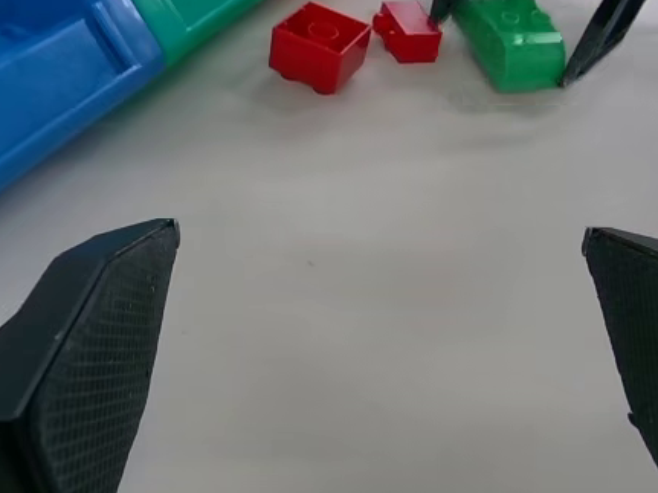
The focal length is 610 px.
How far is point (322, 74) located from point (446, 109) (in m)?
0.06

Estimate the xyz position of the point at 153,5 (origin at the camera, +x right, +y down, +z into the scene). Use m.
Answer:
(-0.058, -0.079, 0.193)

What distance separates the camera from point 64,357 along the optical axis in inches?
2.52

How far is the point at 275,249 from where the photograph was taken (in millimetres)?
191

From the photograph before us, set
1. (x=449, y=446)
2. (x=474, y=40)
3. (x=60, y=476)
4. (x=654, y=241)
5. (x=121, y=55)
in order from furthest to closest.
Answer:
(x=474, y=40)
(x=121, y=55)
(x=449, y=446)
(x=654, y=241)
(x=60, y=476)

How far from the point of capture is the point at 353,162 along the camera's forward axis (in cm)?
22.4

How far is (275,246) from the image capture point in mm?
191

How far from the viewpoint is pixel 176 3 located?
205 millimetres

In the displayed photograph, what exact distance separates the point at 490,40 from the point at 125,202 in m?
0.18

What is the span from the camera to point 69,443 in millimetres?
65

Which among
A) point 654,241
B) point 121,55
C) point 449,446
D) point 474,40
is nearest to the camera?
point 654,241

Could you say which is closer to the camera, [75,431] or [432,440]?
[75,431]

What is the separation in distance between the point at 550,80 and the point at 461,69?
0.134 ft

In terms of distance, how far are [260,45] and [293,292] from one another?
0.14m

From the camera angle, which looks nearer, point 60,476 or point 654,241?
point 60,476

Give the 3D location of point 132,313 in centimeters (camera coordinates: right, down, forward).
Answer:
(-2.6, 0.9, 8.2)

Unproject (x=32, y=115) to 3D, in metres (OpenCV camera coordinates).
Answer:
(-0.080, -0.036, 0.161)

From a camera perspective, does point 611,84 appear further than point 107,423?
Yes

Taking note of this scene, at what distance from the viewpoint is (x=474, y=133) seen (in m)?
0.25

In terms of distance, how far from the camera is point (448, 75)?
0.27 meters

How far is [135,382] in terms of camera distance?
82 millimetres

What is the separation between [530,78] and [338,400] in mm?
182

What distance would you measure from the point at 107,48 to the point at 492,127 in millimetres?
155
